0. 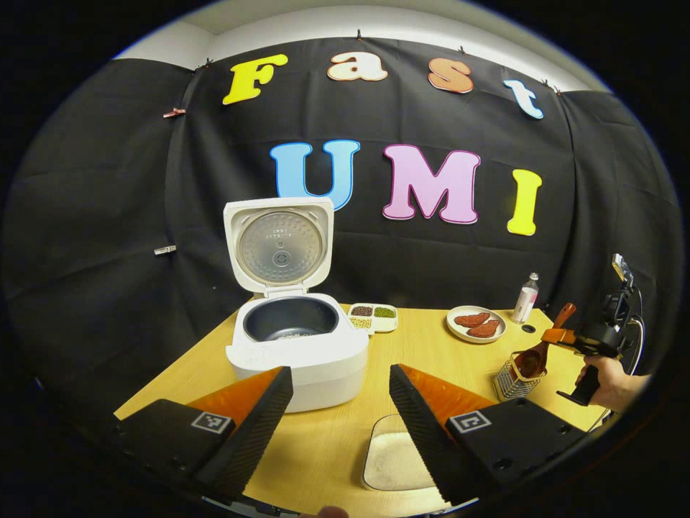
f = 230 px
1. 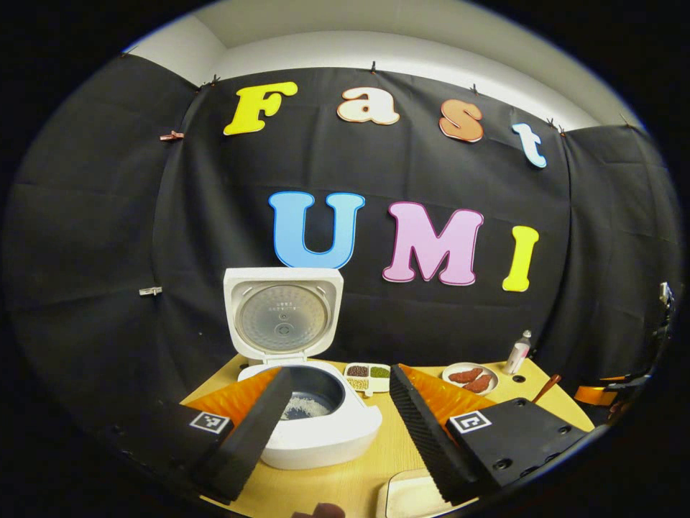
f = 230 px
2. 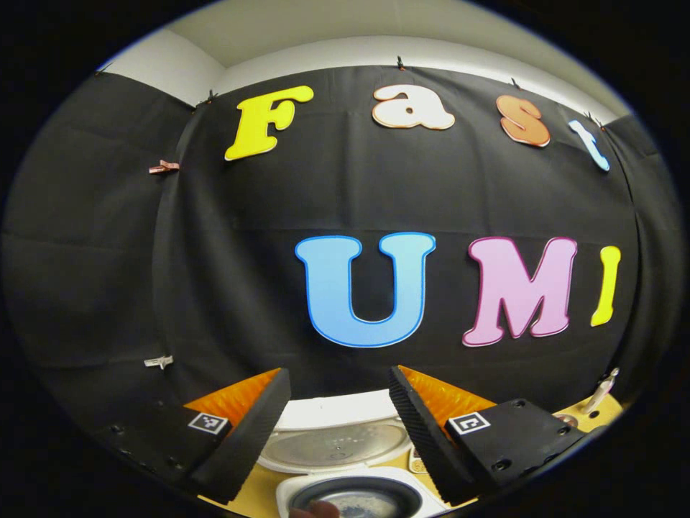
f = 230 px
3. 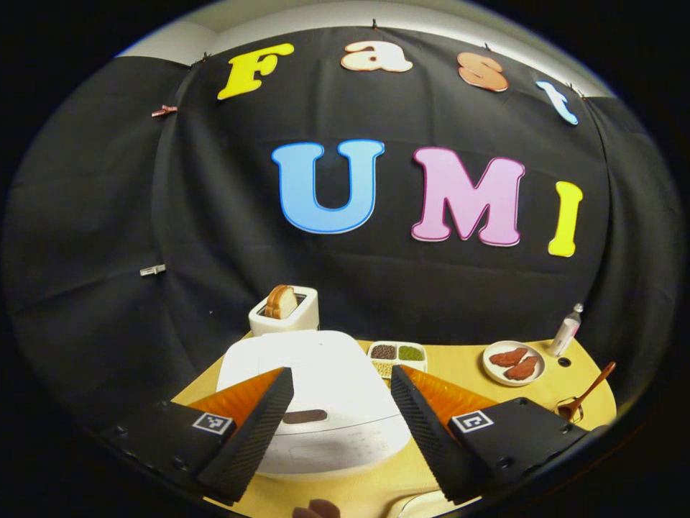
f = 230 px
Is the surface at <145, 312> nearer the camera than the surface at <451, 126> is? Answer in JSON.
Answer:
{"value": false}
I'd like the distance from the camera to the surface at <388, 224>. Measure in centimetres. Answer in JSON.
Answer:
{"value_cm": 60.7}
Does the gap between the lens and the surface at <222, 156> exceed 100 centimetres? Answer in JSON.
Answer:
{"value": false}
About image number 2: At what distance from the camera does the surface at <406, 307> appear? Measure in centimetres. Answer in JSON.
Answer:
{"value_cm": 49.3}
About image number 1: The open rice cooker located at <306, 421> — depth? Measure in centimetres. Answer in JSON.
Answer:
{"value_cm": 26.0}
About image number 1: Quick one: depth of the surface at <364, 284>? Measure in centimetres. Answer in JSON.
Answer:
{"value_cm": 76.6}
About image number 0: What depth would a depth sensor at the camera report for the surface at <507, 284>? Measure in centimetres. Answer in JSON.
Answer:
{"value_cm": 76.9}
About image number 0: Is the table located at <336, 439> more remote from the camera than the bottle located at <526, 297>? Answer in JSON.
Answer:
{"value": false}
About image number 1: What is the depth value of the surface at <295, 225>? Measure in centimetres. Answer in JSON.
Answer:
{"value_cm": 75.4}
